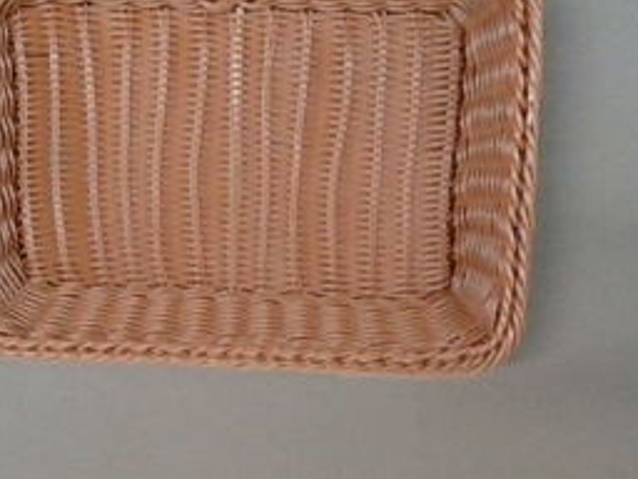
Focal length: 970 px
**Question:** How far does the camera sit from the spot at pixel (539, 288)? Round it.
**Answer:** Its depth is about 0.61 metres.

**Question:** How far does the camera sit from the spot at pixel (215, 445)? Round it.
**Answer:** Its depth is about 0.62 metres.

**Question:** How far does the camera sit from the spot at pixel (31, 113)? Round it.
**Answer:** Its depth is about 0.60 metres.

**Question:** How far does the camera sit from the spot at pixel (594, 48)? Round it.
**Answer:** Its depth is about 0.59 metres.

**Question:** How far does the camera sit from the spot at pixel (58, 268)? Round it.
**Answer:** Its depth is about 0.61 metres.

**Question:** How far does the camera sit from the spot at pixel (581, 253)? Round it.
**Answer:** Its depth is about 0.60 metres.

